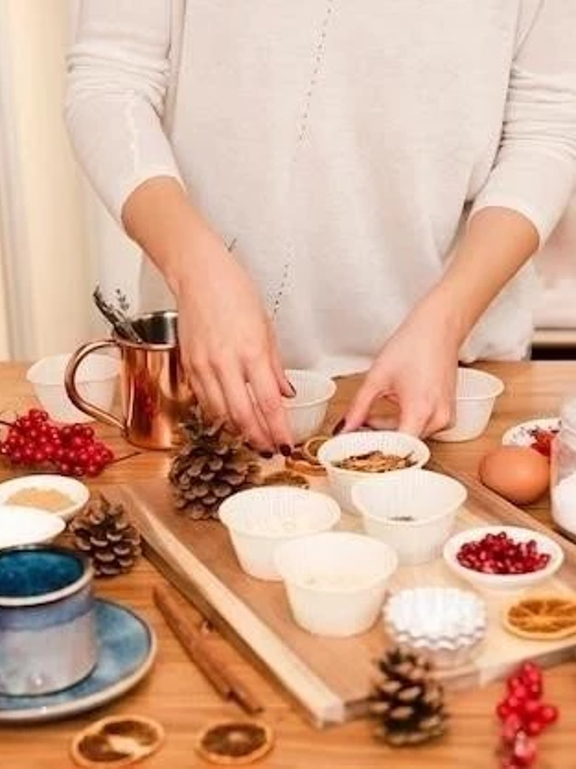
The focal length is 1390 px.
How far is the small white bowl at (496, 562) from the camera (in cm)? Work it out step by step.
Endpoints: (443, 557), (564, 557)
True size ≈ 9.8 cm
Apparent size = 564 - 443 = 121 px
Distance from the camera = focal length · true size / apparent size = 1390 · 9.8 / 121 = 112.6 cm
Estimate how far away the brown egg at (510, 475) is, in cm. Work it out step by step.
Endpoints: (478, 474), (550, 474)
True size ≈ 6.8 cm
Apparent size = 550 - 478 = 72 px
Distance from the camera = focal length · true size / apparent size = 1390 · 6.8 / 72 = 131.3 cm
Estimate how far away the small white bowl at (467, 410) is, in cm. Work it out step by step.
Endpoints: (481, 370), (455, 443)
True size ≈ 8.2 cm
Apparent size = √((481 - 455)² + (443 - 370)²) = 77 px
Distance from the camera = focal length · true size / apparent size = 1390 · 8.2 / 77 = 148.0 cm
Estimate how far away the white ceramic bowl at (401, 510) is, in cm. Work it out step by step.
Endpoints: (350, 496), (466, 496)
True size ≈ 10.0 cm
Apparent size = 466 - 350 = 116 px
Distance from the camera = focal length · true size / apparent size = 1390 · 10.0 / 116 = 119.8 cm
